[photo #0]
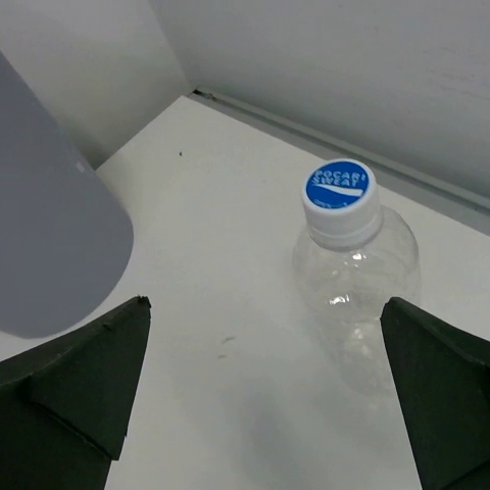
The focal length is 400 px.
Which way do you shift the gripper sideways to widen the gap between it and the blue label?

Left.

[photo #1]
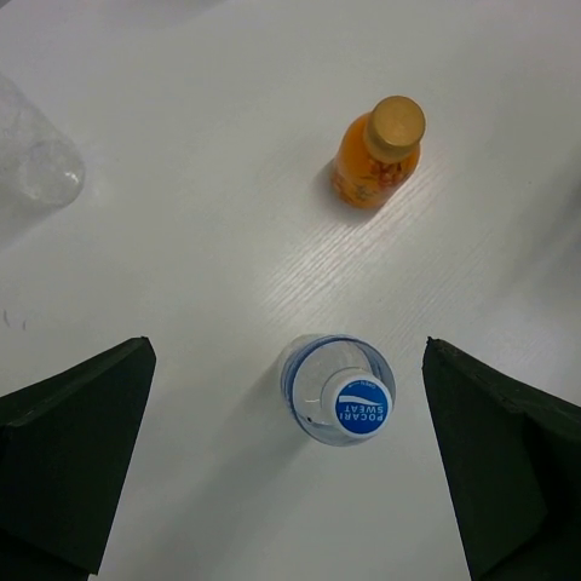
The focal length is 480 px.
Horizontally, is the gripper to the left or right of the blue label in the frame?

Left.

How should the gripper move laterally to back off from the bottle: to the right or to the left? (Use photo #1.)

Left.

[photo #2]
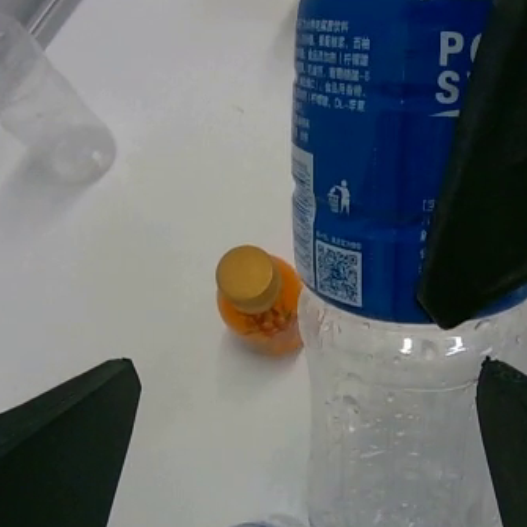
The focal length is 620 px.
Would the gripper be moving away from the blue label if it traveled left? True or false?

True.

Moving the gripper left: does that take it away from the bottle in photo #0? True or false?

True.

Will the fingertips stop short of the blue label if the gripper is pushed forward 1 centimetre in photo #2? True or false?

True.

